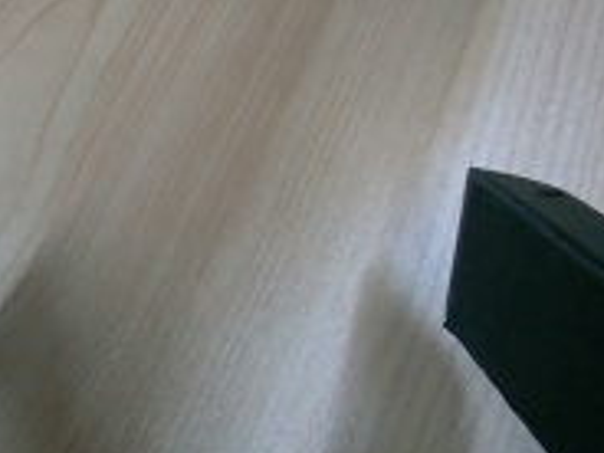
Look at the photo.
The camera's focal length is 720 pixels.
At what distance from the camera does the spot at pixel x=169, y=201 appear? Estimated at 115 mm.
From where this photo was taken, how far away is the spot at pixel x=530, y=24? 144 mm from the camera.
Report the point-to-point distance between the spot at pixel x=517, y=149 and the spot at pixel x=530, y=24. About 28 mm apart.
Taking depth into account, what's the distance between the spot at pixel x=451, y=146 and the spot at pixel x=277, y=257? I get 38 mm.
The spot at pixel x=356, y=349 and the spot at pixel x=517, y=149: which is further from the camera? Farther: the spot at pixel x=517, y=149
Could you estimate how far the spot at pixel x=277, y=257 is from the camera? Roughly 115 mm from the viewpoint.
